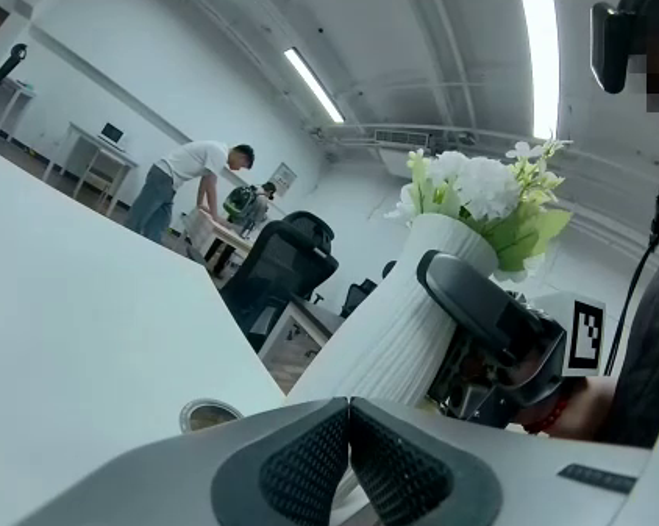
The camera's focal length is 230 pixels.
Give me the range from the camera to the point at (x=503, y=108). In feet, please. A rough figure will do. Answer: 7 feet.
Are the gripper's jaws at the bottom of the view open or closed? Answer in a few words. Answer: They are closed.
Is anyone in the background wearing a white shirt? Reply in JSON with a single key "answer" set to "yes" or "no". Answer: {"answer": "yes"}
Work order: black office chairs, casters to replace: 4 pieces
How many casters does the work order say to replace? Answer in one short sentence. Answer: The work order says to replace 4 pieces.
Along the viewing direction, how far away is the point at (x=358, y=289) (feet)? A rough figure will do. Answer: 9 feet.
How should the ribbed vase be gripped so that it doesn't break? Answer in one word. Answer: Gently
